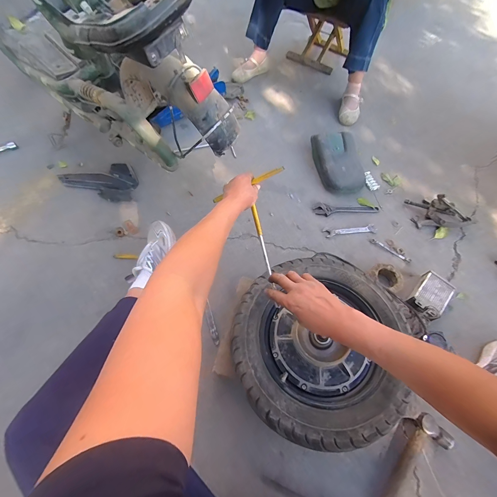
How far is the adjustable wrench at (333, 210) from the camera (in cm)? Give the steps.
Edge pixels: (311, 207), (378, 212)
Physical size across the line of sight ≈ 24.7 cm
Apparent size = √((378 − 311)² + (212 − 207)²) = 67 px
Focal length ≈ 260 px
Distance from the camera = focal length × physical size / apparent size = 260 × 24.7 / 67 = 95.9 cm
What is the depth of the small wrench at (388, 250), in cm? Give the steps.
Edge pixels: (371, 239), (411, 261)
Physical size across the line of sight ≈ 15.6 cm
Apparent size = √((411 − 371)² + (261 − 239)²) = 46 px
Distance from the camera = focal length × physical size / apparent size = 260 × 15.6 / 46 = 88.2 cm
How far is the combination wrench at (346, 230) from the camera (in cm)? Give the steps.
Edge pixels: (323, 232), (375, 227)
Physical size across the line of sight ≈ 18.4 cm
Apparent size = √((375 − 323)² + (232 − 227)²) = 52 px
Distance from the camera = focal length × physical size / apparent size = 260 × 18.4 / 52 = 92.0 cm
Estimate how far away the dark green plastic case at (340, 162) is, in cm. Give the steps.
Edge pixels: (328, 133), (348, 194)
Physical size across the line of sight ≈ 25.6 cm
Apparent size = √((348 − 328)² + (194 − 133)²) = 64 px
Distance from the camera = focal length × physical size / apparent size = 260 × 25.6 / 64 = 104.0 cm
